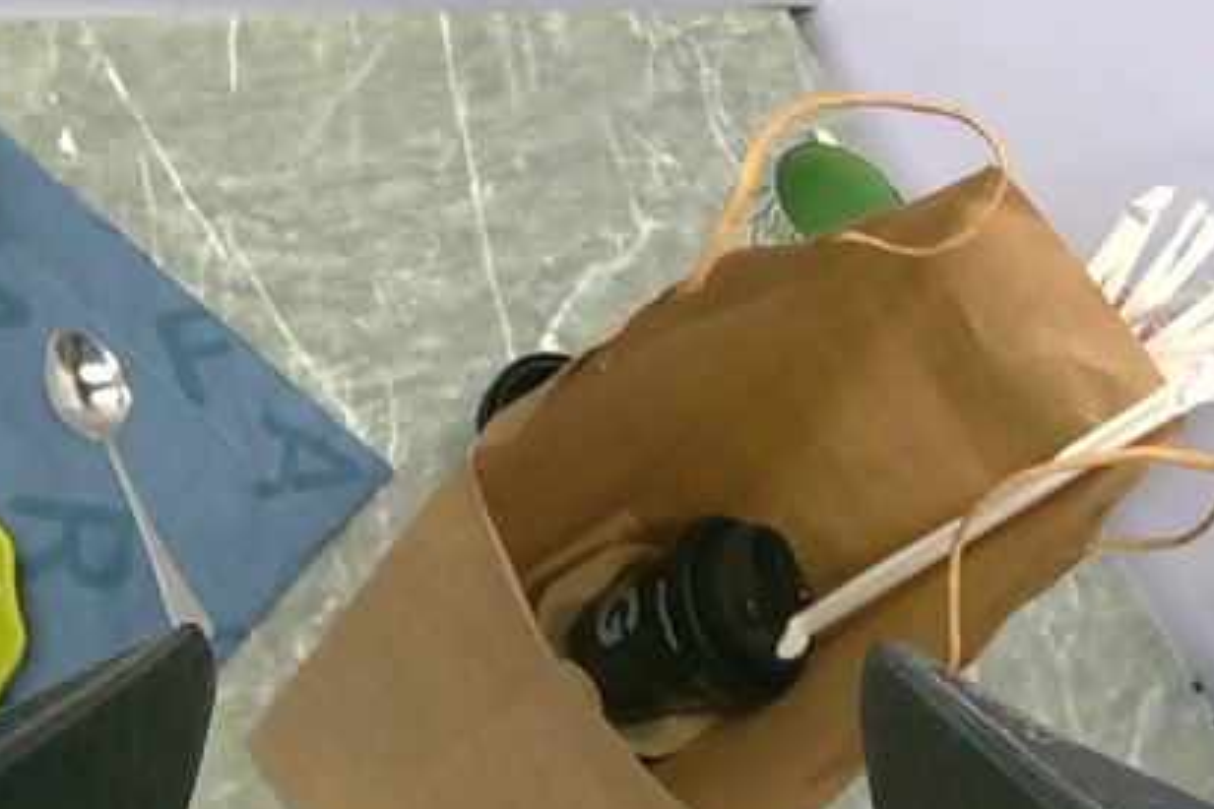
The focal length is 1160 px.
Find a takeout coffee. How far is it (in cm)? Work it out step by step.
Location: (683, 633)
Endpoints: (652, 561), (748, 706)
Span in the image = √((748 - 652)² + (706 - 561)²) = 174 px
Actual span ≈ 8.1 cm
Distance from the camera = focal length × actual span / span in the image = 1160 × 8.1 / 174 = 54.0 cm
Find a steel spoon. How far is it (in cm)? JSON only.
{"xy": [93, 400], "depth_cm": 56.7}
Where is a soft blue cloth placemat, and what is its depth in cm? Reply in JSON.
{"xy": [249, 479], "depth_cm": 59.4}
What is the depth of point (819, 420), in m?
0.536
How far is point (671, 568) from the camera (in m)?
0.538
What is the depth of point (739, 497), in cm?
59.5
